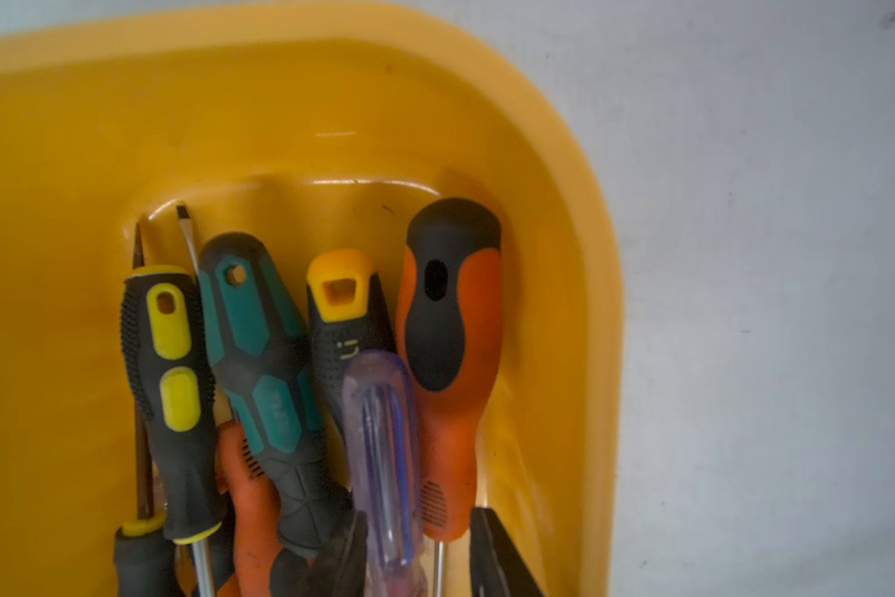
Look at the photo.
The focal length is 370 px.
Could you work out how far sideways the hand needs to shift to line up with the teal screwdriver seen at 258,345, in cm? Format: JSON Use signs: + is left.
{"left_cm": 4.7}
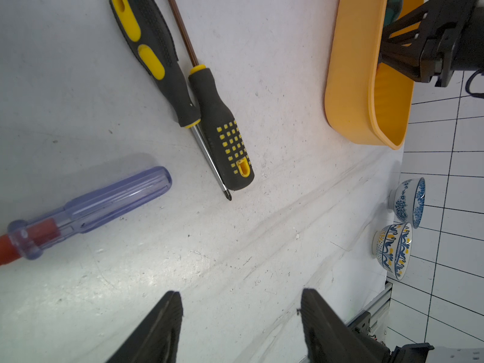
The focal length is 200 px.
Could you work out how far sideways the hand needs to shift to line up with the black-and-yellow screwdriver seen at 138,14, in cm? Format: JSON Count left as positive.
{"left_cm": 5.2}
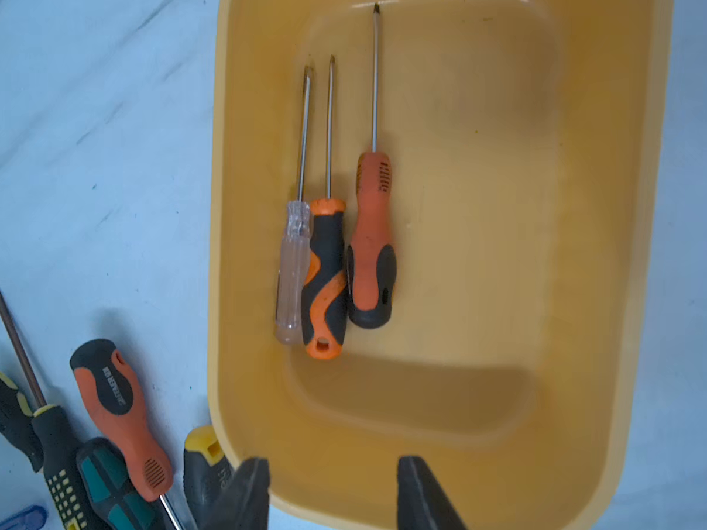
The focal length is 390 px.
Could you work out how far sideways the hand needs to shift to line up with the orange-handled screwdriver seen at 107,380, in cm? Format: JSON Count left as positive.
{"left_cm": 14.1}
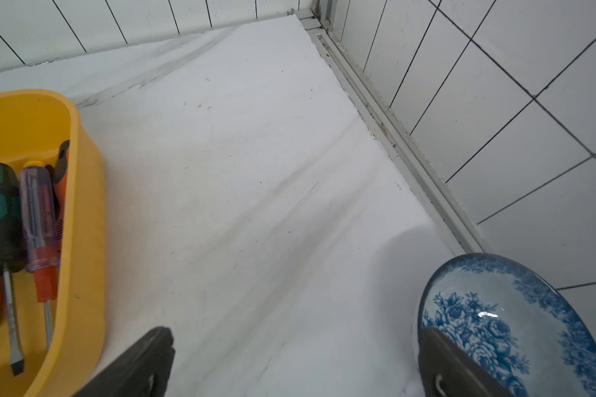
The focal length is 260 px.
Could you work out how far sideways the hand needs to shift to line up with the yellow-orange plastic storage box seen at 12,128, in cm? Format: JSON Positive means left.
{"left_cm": 26.5}
